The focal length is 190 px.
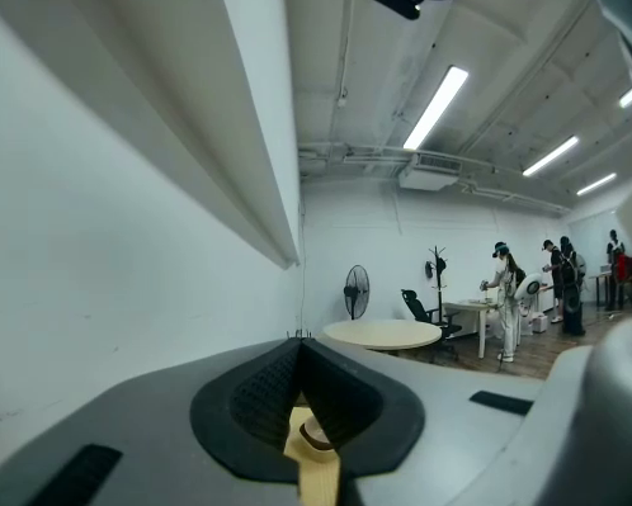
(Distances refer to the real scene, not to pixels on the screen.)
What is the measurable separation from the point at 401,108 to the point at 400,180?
1552 millimetres

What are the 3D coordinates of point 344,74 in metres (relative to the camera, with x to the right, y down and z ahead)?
(0.306, -1.621, 1.360)

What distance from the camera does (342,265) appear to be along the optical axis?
320.7 cm

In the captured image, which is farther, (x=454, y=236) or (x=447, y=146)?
(x=454, y=236)

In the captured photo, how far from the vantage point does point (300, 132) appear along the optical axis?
2.349 meters

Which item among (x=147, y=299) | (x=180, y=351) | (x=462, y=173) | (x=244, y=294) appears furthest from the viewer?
(x=462, y=173)

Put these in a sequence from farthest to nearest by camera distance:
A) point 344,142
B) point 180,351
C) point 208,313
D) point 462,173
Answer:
1. point 462,173
2. point 344,142
3. point 208,313
4. point 180,351

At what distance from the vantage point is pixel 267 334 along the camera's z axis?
1225 millimetres

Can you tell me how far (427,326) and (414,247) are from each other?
6.948 feet

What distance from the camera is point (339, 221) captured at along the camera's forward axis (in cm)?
336.3

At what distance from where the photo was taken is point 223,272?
1.868 feet

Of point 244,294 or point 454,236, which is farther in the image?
point 454,236

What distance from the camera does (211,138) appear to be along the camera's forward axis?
37.8cm

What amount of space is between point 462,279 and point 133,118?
14.550 ft

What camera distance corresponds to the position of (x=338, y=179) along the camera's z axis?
11.601 feet

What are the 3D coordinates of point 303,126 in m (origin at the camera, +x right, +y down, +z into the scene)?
(-0.126, -1.677, 2.244)

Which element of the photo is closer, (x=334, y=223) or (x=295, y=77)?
(x=295, y=77)

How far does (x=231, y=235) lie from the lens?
24.81 inches

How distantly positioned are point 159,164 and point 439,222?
13.912ft

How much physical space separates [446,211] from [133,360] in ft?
14.967

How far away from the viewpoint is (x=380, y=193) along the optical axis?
3523mm

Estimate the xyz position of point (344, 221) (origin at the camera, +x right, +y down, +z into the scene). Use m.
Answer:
(0.511, -0.561, 3.372)

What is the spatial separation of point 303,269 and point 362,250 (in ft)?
3.449
